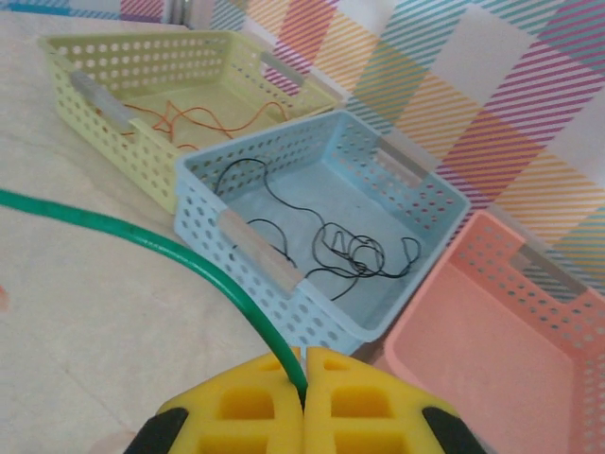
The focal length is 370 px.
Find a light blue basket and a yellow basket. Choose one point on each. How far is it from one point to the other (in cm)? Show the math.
Light blue basket: pixel (333, 165), depth ≈ 53.2 cm
Yellow basket: pixel (209, 70), depth ≈ 56.1 cm
Offset across the image ≈ 23.8 cm
Depth offset = 56.1 - 53.2 = 2.9 cm
Straight-line distance = √(offset across the image² + depth offset²) = √(23.8² + 2.9²) = 24.0 cm
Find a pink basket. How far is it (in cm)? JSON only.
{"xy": [513, 354], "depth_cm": 40.8}
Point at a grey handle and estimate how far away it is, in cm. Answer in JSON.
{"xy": [87, 87], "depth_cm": 32.5}
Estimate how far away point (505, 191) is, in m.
0.48
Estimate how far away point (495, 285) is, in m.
0.46
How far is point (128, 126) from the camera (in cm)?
31.9
